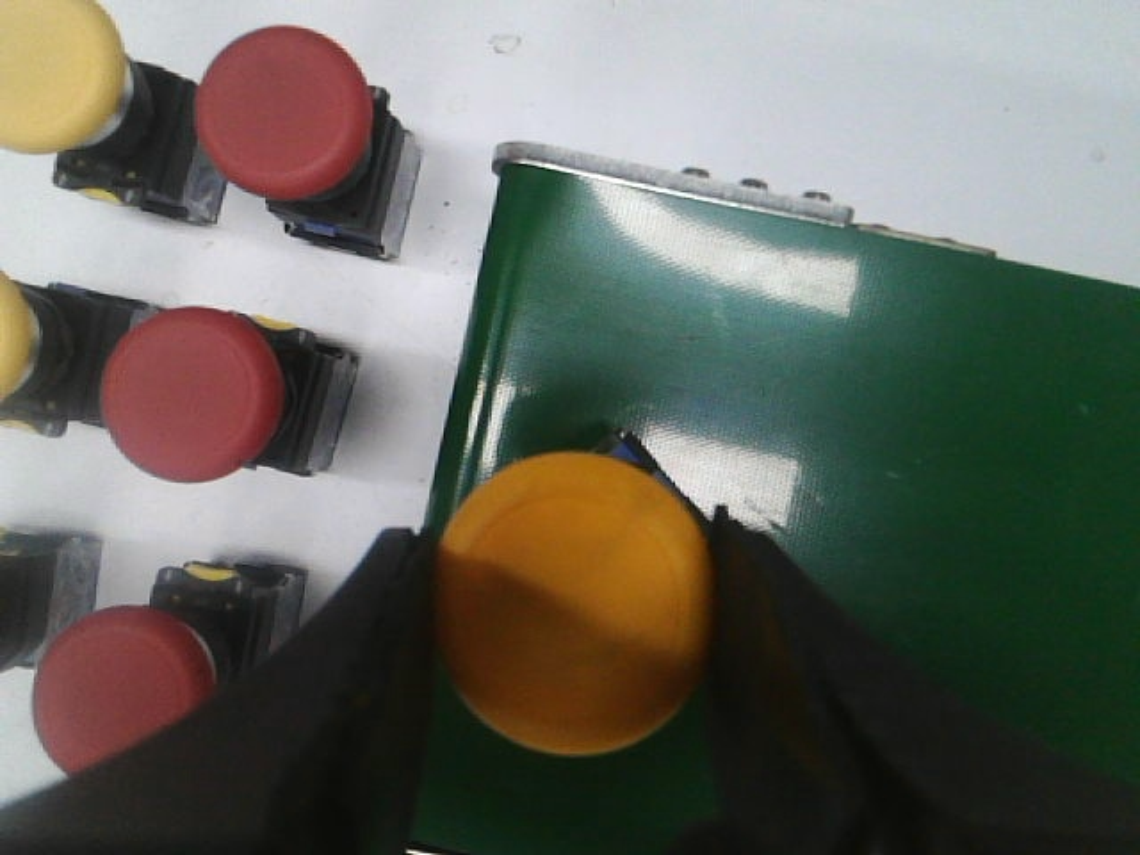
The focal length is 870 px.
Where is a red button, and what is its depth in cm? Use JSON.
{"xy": [282, 105], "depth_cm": 19.1}
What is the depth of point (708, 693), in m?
0.123
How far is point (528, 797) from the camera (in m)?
0.187
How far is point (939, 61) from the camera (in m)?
0.267
